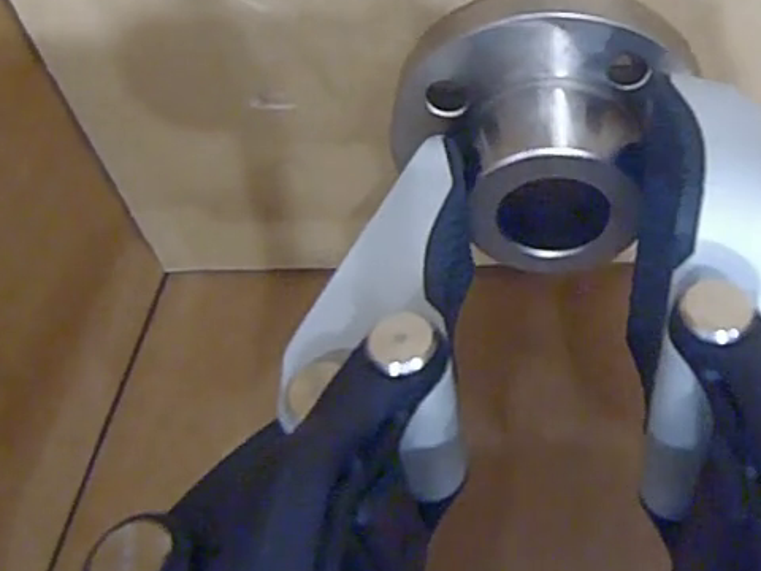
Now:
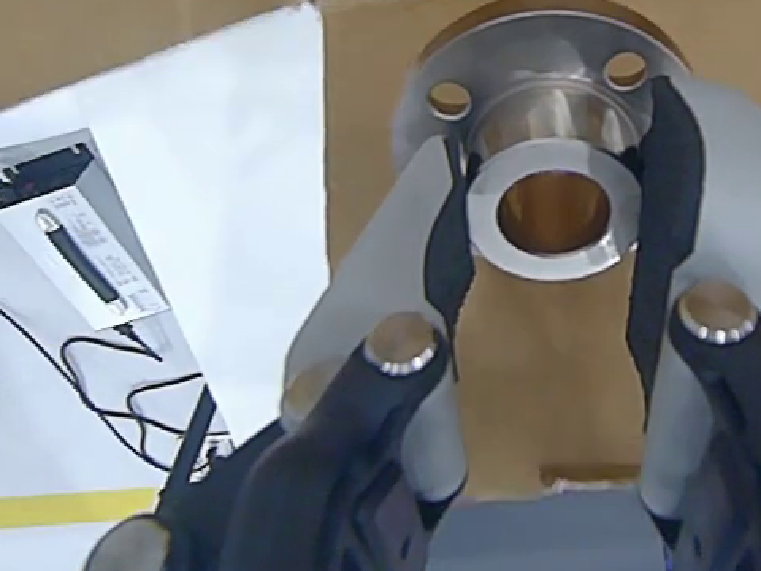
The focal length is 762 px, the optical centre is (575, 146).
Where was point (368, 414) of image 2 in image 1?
on the gripper
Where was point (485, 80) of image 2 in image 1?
moved
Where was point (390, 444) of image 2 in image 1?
on the gripper
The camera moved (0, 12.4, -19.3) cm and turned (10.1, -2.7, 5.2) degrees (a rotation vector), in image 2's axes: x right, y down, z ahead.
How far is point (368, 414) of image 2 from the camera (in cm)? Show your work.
Same point in image 1: it moves with the camera, so can't triangulate
Estimated depth ≈ 8.0 cm
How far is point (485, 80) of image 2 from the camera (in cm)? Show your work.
Same point in image 1: it moved, so can't triangulate
Estimated depth ≈ 12.9 cm
